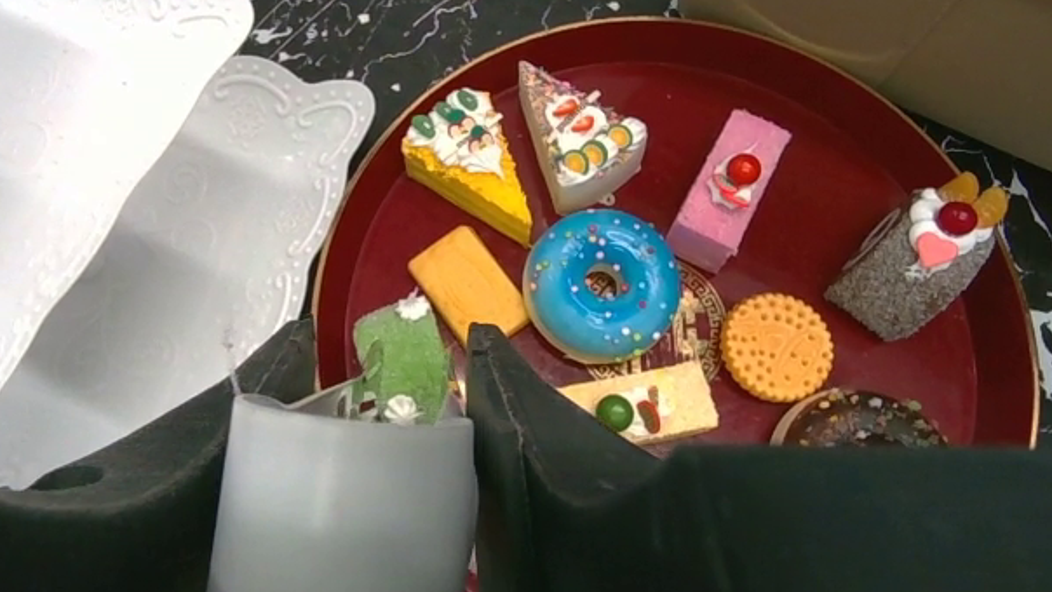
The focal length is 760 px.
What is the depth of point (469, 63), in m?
0.371
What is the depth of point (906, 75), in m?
0.341
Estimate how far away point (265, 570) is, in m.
0.078
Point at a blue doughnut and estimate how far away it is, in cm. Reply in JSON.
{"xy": [603, 329], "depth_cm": 31.5}
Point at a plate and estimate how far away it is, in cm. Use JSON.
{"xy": [23, 33], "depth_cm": 26.8}
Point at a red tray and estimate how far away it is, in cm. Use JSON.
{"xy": [674, 72], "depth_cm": 38.6}
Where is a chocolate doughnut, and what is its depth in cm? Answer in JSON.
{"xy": [840, 417], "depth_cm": 29.7}
